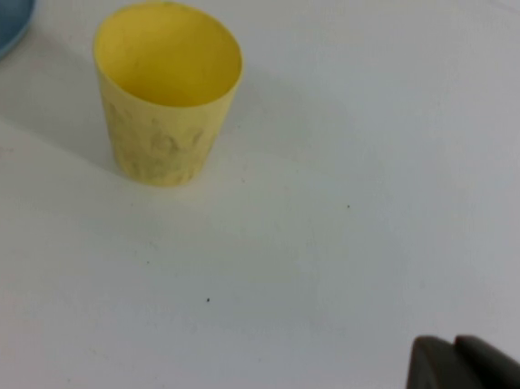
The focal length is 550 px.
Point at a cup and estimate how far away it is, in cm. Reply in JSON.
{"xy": [170, 63], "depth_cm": 32.7}
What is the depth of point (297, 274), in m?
0.328
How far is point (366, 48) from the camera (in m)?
0.451
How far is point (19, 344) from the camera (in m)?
0.277
